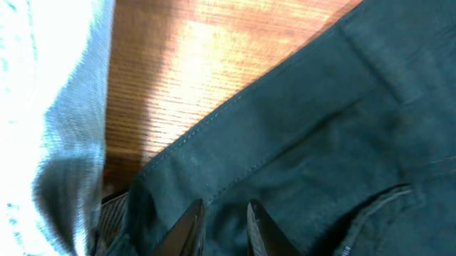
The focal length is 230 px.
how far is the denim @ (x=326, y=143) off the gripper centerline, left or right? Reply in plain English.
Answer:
5.5 cm right to line up with the denim @ (x=326, y=143).
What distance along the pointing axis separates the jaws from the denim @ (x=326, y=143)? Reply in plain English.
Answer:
The denim @ (x=326, y=143) is 4.1 cm ahead.
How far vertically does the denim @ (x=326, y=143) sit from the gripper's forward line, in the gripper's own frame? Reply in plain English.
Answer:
Go 0.9 cm up.
